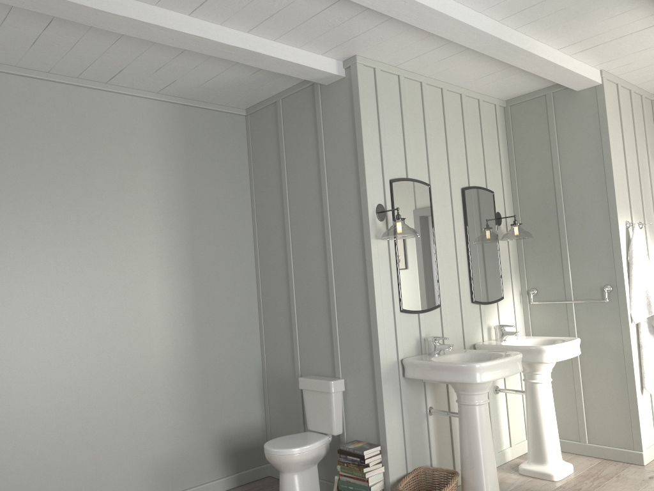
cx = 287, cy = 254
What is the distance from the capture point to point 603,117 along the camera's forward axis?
4.05 meters

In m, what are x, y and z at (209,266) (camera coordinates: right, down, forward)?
(-0.56, 0.09, 4.04)

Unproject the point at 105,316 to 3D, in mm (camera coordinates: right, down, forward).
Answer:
(-1135, 389, 3524)

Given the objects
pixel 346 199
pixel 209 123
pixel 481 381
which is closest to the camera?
pixel 481 381

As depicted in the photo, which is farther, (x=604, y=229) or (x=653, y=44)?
(x=604, y=229)

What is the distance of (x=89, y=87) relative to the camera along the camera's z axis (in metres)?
3.58

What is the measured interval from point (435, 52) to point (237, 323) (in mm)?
2280

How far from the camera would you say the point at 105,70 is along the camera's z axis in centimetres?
344

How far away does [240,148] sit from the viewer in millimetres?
4320

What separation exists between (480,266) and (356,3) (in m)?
2.16

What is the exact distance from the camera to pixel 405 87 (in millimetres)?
3787

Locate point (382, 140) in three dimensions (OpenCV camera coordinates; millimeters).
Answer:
(603, -715, 3563)

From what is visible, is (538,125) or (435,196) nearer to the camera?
(435,196)

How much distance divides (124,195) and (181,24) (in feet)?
4.16

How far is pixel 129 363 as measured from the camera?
3.59 m

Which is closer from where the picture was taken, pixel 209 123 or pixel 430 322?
pixel 430 322

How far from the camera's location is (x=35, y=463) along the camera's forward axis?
3.19 meters

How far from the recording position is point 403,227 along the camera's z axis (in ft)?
10.9

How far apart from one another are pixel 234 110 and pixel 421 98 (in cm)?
139

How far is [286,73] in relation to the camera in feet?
11.3

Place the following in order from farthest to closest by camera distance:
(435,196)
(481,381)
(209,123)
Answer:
(209,123) → (435,196) → (481,381)

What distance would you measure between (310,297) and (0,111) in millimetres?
2202

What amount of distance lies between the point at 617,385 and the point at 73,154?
13.2ft
